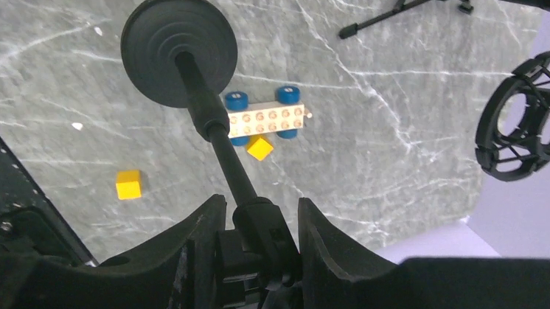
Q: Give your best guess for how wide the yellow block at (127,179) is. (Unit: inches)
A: About 1 in across.
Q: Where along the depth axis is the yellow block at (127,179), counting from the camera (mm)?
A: I'd say 381 mm.
